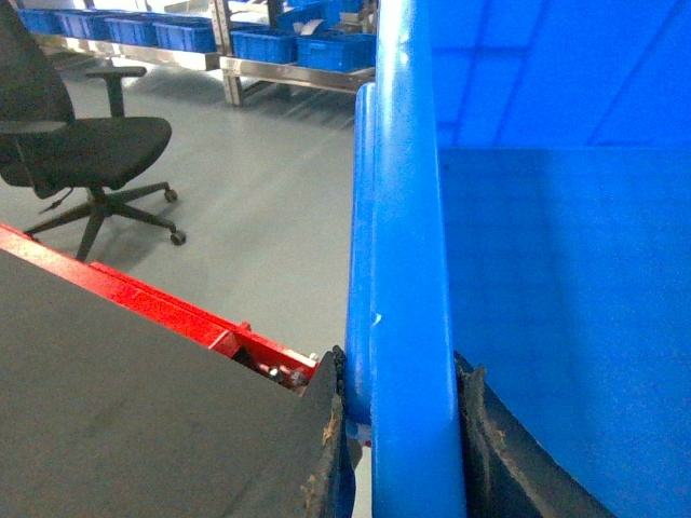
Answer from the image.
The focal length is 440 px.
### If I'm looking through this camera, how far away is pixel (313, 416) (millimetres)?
Roughly 77 millimetres from the viewpoint.

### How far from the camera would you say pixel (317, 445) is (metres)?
It's 0.071 metres away.

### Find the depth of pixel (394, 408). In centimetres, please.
The camera is 7.6 centimetres from pixel (394, 408).

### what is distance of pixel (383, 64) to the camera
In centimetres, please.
The depth is 12.5 centimetres.

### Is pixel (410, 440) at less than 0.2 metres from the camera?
Yes.

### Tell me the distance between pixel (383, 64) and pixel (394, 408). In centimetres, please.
They're about 9.7 centimetres apart.

